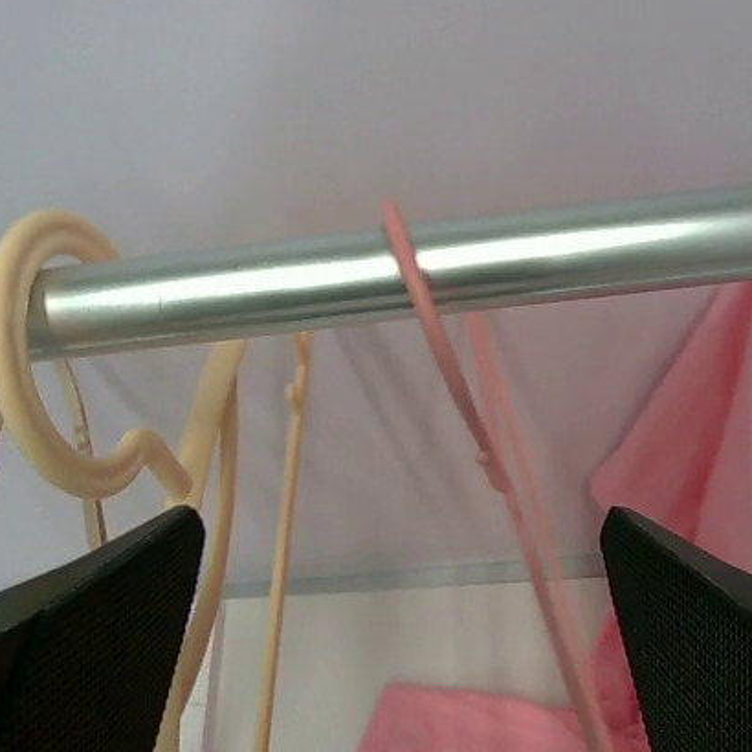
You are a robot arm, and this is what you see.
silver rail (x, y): [586, 246]
